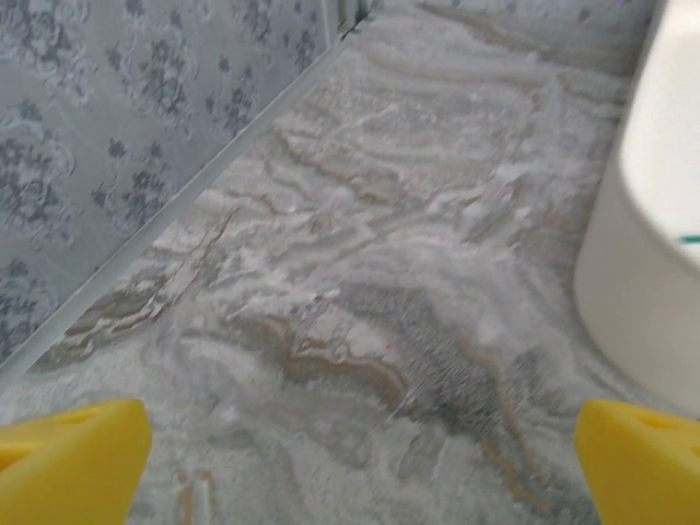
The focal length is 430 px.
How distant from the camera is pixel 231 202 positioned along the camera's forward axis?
250 mm

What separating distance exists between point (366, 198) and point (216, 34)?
0.192m

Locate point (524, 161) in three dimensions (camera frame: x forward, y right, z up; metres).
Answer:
(0.252, 0.100, 0.060)

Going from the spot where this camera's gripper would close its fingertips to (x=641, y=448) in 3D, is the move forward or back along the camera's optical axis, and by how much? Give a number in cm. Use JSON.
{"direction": "back", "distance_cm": 2.0}

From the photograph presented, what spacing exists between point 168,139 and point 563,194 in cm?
26.6

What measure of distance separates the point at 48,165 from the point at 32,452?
0.744 ft

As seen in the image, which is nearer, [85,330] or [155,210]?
[85,330]

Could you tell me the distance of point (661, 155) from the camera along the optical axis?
0.241m

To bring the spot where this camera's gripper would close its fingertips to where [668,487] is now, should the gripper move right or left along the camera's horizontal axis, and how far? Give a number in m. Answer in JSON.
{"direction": "right", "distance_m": 0.048}

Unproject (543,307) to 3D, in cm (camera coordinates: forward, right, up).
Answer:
(19.0, 8.3, -2.0)

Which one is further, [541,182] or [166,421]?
[541,182]

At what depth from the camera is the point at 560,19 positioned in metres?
0.365

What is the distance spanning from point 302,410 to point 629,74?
1.039ft

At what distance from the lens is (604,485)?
0.276 ft

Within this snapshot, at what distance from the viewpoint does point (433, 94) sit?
304 millimetres

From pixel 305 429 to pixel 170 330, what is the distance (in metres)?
0.081

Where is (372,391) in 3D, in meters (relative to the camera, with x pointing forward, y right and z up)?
(0.173, 0.007, -0.051)

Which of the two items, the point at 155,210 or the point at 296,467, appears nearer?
the point at 296,467

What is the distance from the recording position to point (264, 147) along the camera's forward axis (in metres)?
0.281

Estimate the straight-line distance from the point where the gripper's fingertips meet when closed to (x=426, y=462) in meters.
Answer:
0.076

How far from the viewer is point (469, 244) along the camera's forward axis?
0.216 m

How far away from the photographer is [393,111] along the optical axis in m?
0.295

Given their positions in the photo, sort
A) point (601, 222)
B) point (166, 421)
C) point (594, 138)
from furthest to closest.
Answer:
point (594, 138)
point (166, 421)
point (601, 222)

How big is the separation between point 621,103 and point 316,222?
219 mm

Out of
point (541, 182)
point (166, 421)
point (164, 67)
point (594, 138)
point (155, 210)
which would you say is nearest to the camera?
point (166, 421)

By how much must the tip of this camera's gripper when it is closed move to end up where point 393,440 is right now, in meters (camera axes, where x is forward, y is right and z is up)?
(0.067, 0.013, -0.031)

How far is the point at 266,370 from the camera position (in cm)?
18.2
